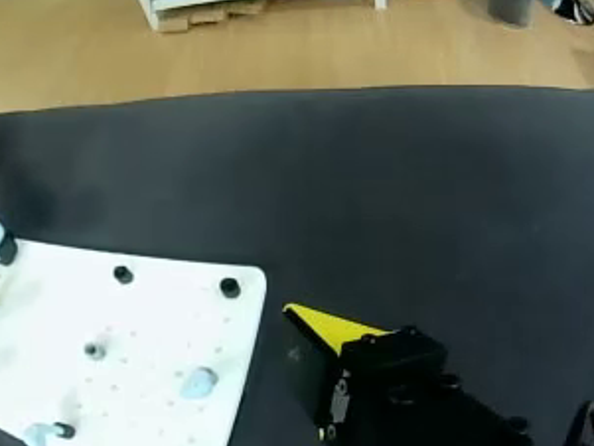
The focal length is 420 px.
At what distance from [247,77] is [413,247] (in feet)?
4.68

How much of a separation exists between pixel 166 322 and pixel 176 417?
6.7 cm

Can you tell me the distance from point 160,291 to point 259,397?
0.340 ft

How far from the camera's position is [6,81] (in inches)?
71.77

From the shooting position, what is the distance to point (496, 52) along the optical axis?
1.50 metres

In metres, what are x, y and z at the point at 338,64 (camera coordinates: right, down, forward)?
(0.188, -0.597, 1.549)

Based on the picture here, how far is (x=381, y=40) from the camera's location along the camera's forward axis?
160.5cm

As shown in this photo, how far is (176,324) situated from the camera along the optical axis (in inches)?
10.47

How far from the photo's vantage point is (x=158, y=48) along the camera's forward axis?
1768 millimetres

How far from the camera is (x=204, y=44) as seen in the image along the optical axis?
1.74 meters

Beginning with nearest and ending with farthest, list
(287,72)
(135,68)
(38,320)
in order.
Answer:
(38,320), (287,72), (135,68)

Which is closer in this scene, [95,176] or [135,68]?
[95,176]

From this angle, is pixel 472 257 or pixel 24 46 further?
pixel 24 46

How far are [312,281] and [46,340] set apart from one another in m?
0.20

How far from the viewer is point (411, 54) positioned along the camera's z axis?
5.041ft

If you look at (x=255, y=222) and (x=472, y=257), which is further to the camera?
(x=255, y=222)

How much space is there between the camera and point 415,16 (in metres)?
1.68

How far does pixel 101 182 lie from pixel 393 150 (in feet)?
0.85

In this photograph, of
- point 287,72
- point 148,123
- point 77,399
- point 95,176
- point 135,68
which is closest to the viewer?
point 77,399

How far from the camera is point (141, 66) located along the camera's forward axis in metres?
1.70

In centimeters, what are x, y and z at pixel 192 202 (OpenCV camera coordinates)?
(-8.3, -1.7, 32.7)

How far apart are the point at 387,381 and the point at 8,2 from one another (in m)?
3.91

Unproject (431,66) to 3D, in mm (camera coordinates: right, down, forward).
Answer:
(557, -562, 1492)
